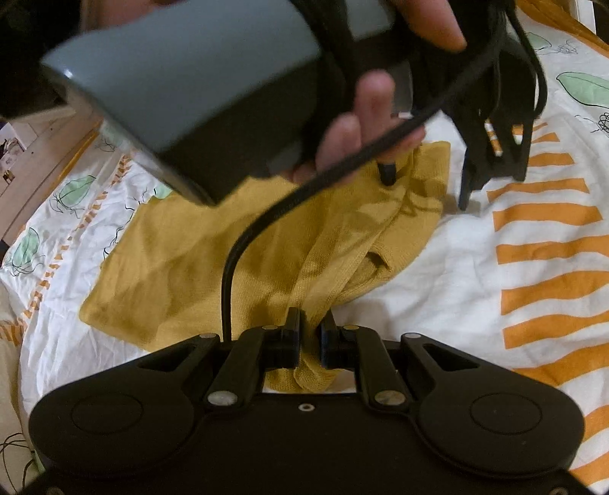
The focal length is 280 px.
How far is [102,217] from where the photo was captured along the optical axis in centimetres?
47.8

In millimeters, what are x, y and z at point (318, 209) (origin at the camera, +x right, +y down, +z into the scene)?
(8, -31, 215)

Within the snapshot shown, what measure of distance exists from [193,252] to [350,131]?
0.728ft

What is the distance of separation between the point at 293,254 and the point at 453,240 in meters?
0.11

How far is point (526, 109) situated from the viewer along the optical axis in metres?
0.08

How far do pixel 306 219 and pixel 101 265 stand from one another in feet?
1.00

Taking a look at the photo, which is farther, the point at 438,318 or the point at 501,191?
the point at 501,191

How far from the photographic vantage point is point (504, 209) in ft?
0.53

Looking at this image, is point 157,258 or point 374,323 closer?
point 374,323

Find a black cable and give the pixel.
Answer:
(273, 212)

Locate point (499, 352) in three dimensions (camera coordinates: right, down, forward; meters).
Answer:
(0.096, 0.051, 0.113)

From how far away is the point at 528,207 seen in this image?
0.492 feet

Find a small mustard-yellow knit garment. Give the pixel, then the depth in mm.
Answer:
[270, 270], 192 mm

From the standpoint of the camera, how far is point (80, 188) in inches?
25.09

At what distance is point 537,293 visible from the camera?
0.12 meters

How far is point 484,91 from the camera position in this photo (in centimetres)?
8.8

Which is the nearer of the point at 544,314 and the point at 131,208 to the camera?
the point at 544,314

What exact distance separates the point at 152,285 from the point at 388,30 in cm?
27.9

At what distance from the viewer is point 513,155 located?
4.22 inches
